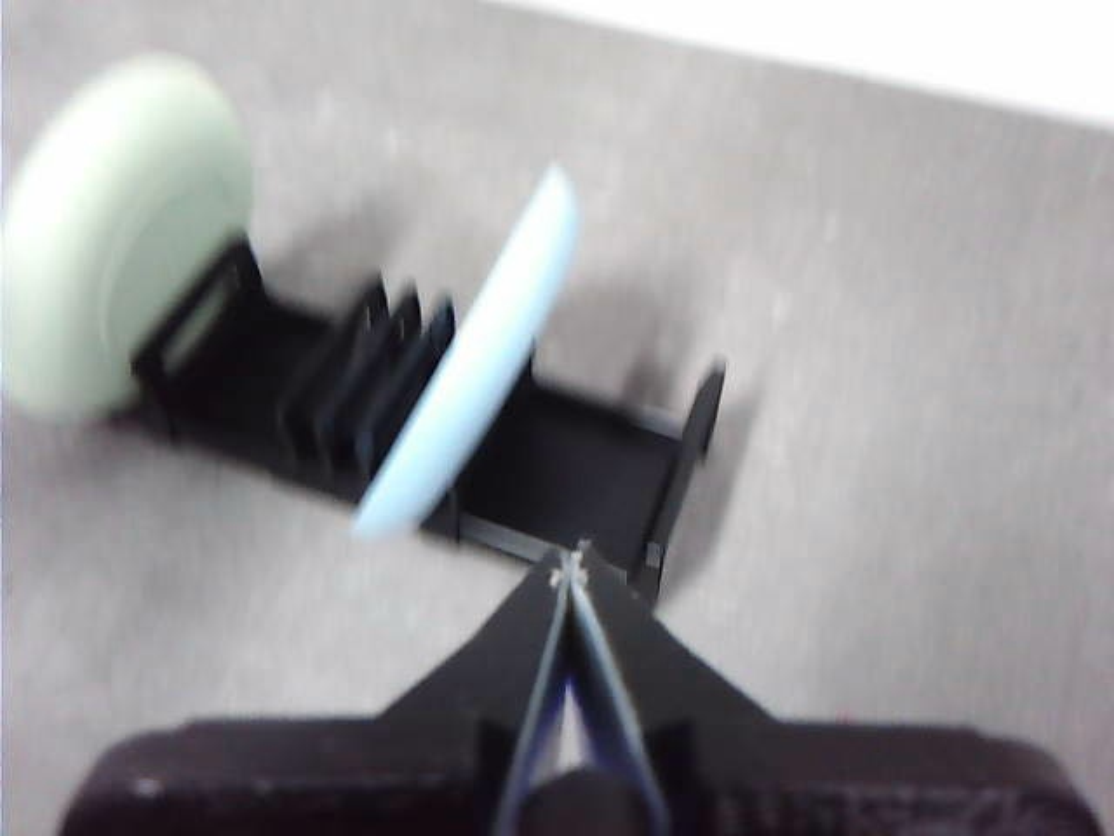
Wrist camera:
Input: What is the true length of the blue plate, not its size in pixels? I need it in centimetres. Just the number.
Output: 17.3
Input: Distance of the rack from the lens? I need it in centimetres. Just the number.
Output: 47.5
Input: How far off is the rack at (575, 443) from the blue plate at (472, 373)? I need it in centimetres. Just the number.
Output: 18.5
